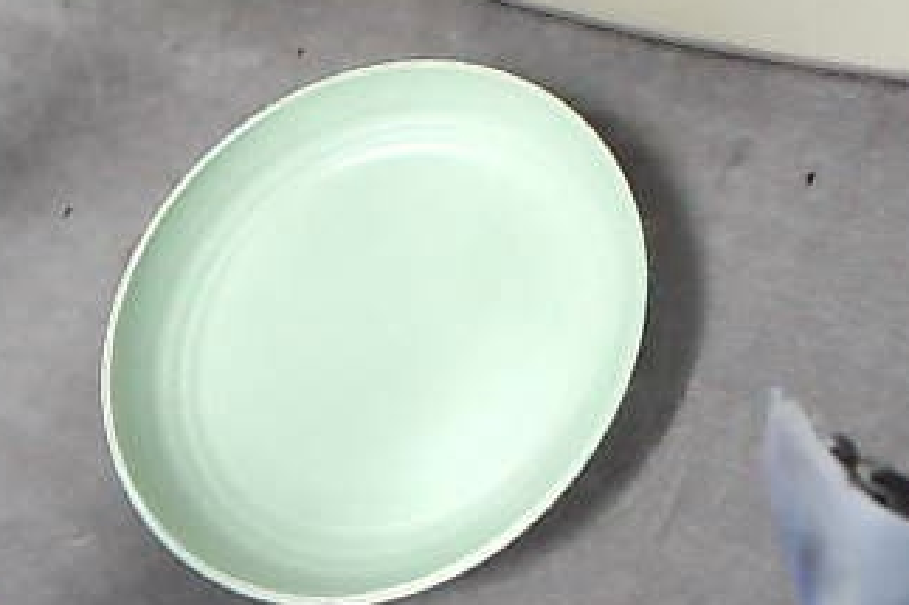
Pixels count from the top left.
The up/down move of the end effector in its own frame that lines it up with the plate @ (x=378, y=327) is 126 millimetres down.
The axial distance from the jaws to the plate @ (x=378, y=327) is 280 millimetres.
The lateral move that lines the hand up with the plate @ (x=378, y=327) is 13 millimetres to the right.
